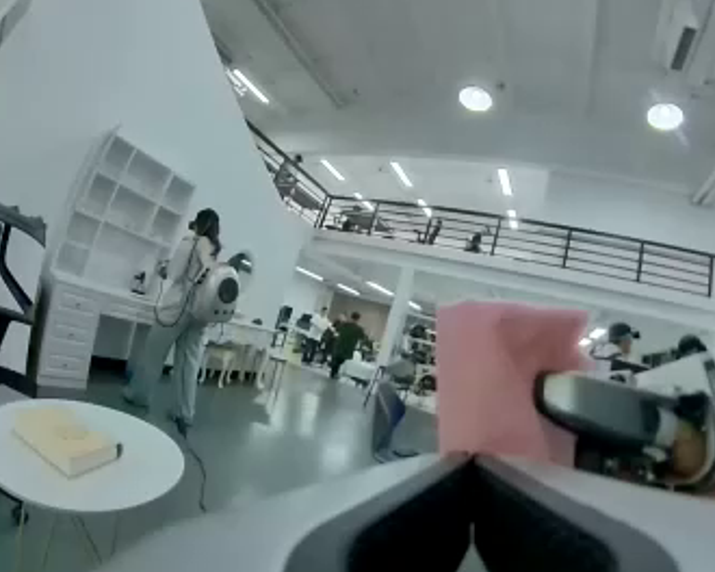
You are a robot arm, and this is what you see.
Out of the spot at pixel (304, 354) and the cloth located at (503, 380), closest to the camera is the cloth located at (503, 380).
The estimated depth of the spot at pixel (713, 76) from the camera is 235 centimeters.
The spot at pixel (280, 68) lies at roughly 740 centimeters from the camera.
